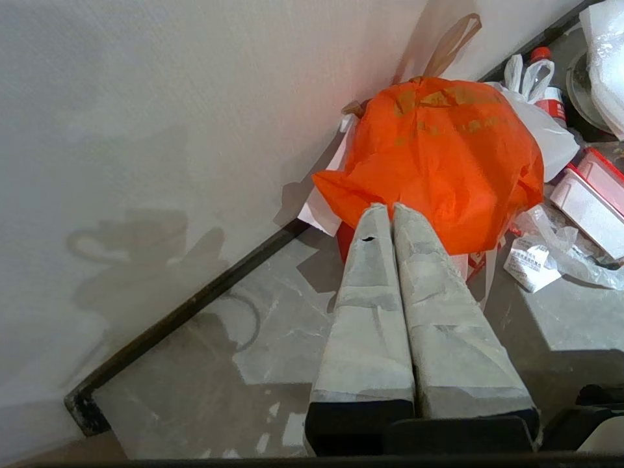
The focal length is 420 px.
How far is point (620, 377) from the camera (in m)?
0.65
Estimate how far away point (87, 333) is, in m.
0.52
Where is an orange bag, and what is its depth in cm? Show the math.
Position in the image: (443, 156)
Edges: (368, 104), (500, 235)
Size in the image = √((500 − 368)² + (235 − 104)²) = 186 px
Physical size ≈ 19.4 cm
Distance = focal length × physical size ÷ size in the image = 420 × 19.4 ÷ 186 = 43.8 cm
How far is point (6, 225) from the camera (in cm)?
29.7
